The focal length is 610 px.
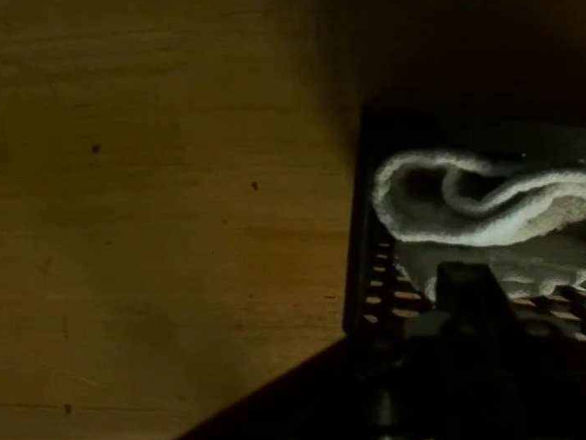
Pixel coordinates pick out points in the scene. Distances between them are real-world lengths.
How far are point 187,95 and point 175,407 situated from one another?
19.5 cm

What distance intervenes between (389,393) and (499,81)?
0.225 meters

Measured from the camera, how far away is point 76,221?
1.216 feet

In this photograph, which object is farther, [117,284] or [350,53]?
[117,284]

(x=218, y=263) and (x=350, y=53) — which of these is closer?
(x=350, y=53)

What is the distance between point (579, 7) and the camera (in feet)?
0.918

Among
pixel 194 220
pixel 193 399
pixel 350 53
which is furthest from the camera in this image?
pixel 193 399

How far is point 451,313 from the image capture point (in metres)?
0.138

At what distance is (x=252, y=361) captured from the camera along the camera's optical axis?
0.374 metres

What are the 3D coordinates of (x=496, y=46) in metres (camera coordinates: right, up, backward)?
(0.101, 0.086, -0.293)

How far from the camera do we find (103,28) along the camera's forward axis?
0.334m

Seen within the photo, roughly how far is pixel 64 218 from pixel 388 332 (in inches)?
11.49

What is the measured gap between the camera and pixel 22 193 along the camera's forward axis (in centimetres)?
37.2

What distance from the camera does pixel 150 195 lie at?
14.06 inches

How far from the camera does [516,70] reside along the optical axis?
0.965 ft

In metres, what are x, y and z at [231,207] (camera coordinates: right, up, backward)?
(-0.034, 0.007, -0.349)

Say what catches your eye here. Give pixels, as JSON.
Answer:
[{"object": "white towel", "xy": [554, 216]}]

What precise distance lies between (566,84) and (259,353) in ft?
0.751
